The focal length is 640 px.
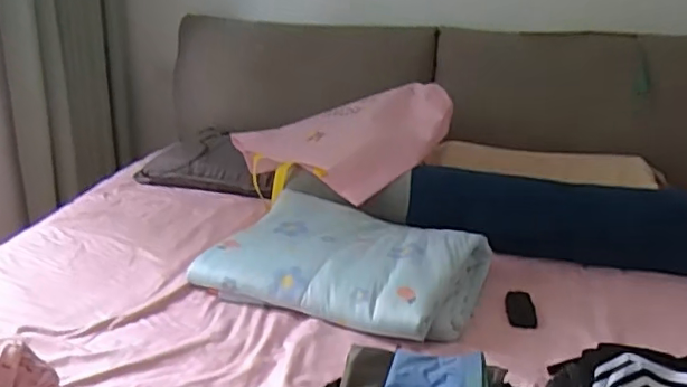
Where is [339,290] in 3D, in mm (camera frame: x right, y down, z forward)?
(-7, 175, 1151)

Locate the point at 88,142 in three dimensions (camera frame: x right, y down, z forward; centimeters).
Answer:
(-88.9, -17.8, 222.5)

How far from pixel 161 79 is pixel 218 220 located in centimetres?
100.2

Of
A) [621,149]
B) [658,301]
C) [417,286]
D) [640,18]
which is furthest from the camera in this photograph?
[640,18]

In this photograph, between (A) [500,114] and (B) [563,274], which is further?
(A) [500,114]

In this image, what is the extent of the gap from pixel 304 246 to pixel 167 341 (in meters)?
0.327

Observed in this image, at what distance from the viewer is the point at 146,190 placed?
1.803m

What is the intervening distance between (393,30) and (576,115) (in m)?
0.657

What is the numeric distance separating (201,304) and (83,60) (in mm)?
1256

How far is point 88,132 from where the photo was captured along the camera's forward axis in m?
2.213

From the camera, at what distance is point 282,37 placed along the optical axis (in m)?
2.178

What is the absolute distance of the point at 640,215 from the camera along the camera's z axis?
1436 mm

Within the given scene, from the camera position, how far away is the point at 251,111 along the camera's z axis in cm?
226.9

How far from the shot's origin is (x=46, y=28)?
194.6 cm

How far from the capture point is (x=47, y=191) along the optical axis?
6.976 ft

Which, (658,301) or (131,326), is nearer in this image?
(131,326)

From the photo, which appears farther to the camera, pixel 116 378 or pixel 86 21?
pixel 86 21

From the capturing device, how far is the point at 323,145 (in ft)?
5.311

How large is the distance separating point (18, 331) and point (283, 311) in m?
0.460

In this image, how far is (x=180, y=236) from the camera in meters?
1.550

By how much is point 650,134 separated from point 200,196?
4.521 ft

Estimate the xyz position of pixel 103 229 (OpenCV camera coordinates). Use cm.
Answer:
(-58.9, 8.9, 156.2)

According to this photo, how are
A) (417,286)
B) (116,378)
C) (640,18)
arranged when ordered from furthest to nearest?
(640,18), (417,286), (116,378)
